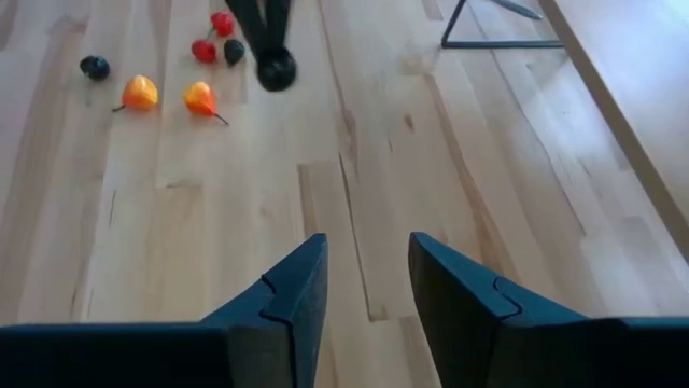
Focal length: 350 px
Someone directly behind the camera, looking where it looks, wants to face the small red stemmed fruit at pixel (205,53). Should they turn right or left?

left

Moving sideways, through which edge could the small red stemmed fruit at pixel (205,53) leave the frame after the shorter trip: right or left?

left

